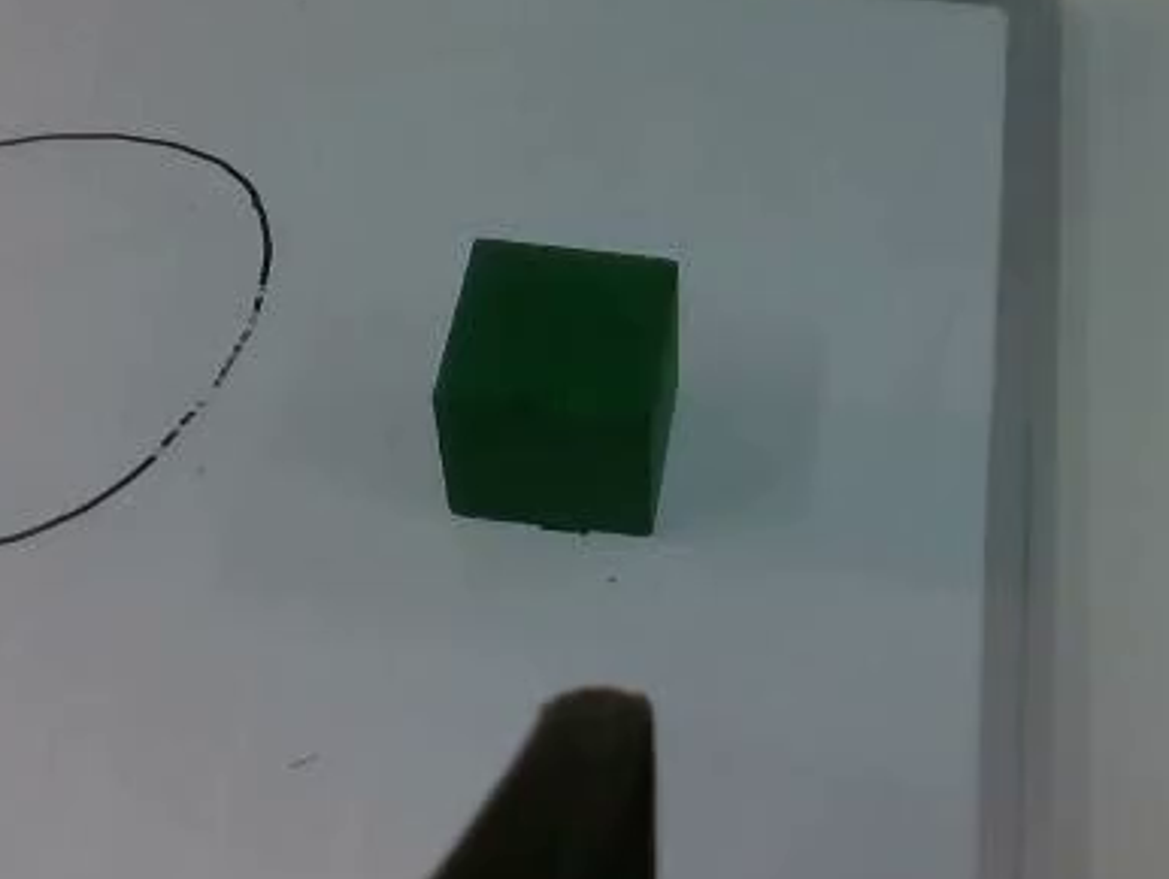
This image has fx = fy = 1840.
lens-to-drawn circle seen at [59, 250] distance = 50 cm
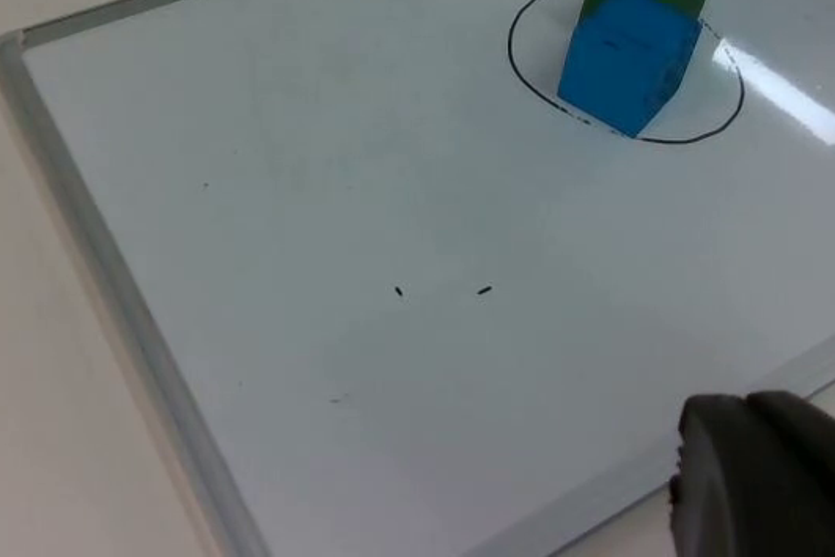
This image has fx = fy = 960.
lens-to-drawn circle seen at [543, 96] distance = 54 cm
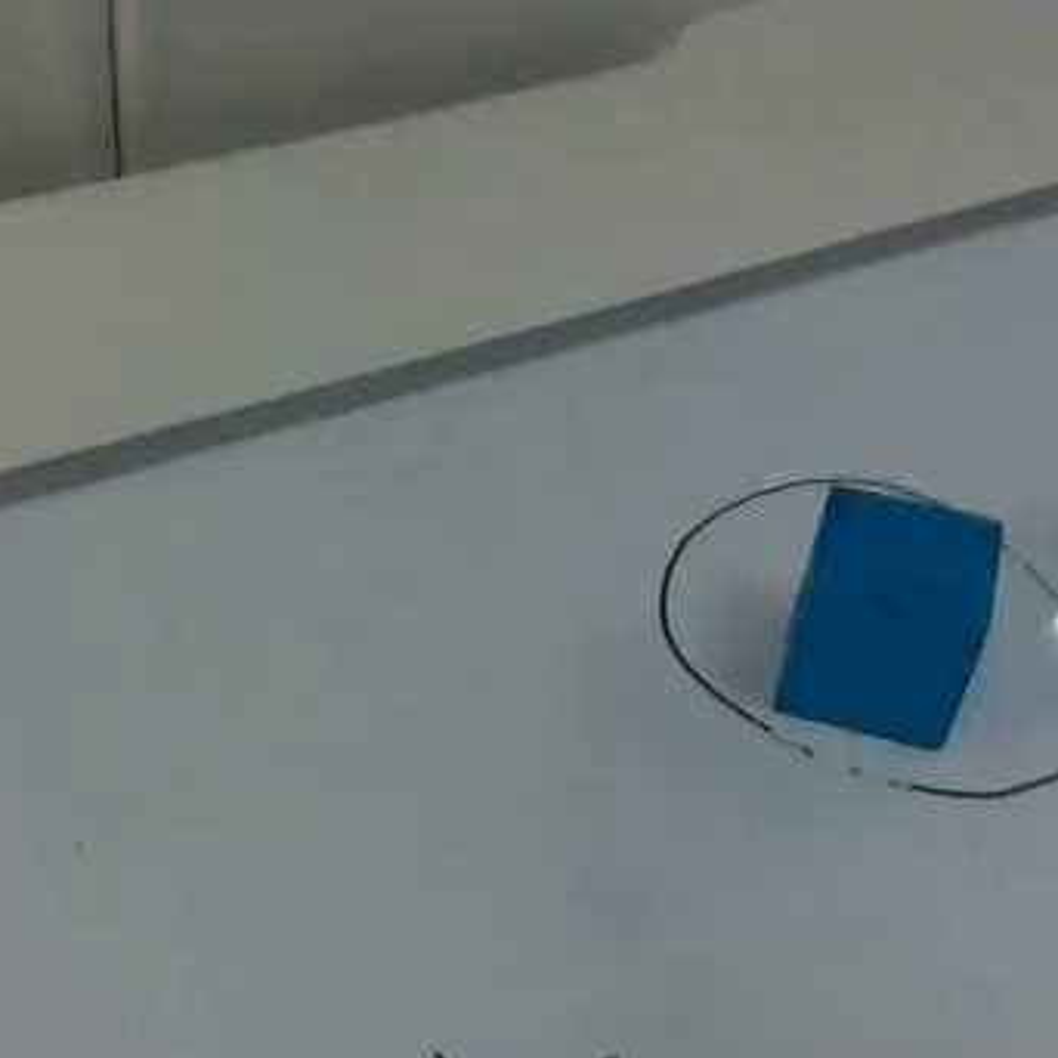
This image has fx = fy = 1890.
lens-to-drawn circle seen at [1037, 703] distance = 57 cm
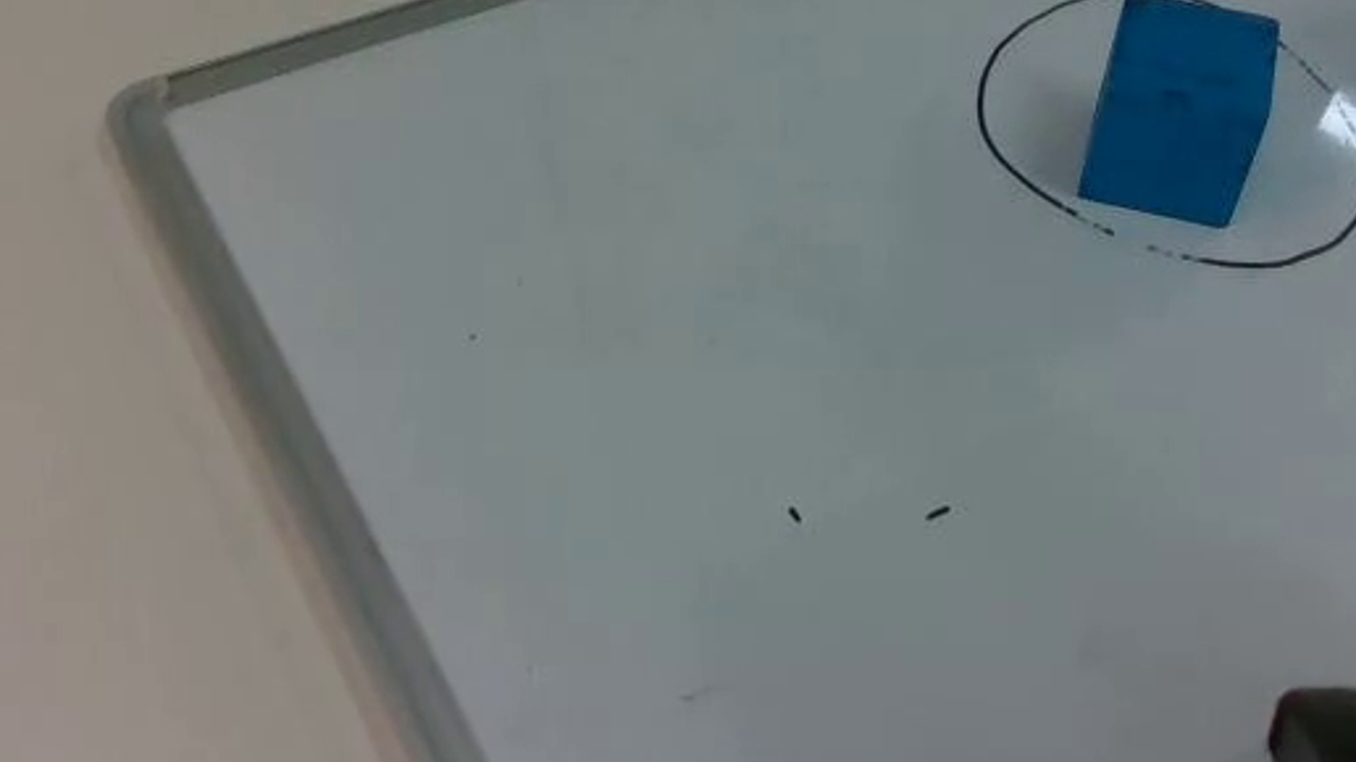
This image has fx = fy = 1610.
lens-to-black hand-drawn circle seen at [1183, 256] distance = 52 cm
